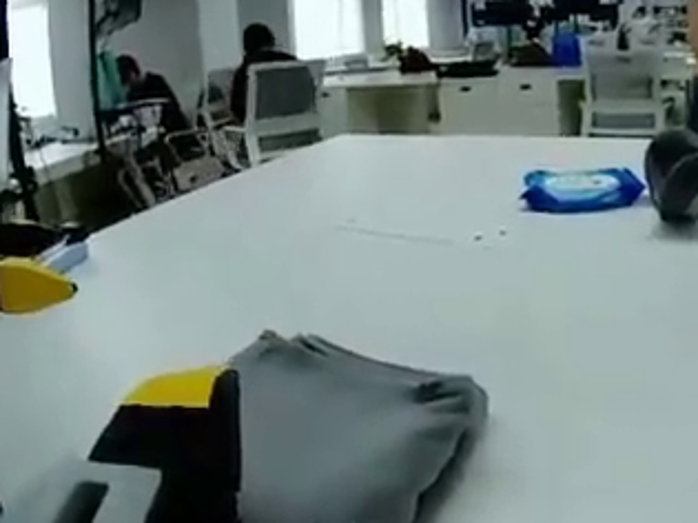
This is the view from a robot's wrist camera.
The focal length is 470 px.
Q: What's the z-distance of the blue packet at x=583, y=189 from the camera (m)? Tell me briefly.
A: The blue packet at x=583, y=189 appears at a camera distance of 0.599 metres.
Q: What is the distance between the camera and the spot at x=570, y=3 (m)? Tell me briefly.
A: The distance between the lens and the spot at x=570, y=3 is 4.520 metres.
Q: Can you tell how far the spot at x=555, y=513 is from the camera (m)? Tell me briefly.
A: In camera coordinates, the spot at x=555, y=513 has a depth of 0.223 metres.
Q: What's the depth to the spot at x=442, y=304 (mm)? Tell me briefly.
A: Looking through the camera, the spot at x=442, y=304 is about 455 millimetres away.
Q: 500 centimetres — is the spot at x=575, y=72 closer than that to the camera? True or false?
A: true
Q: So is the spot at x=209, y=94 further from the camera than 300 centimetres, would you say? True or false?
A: true
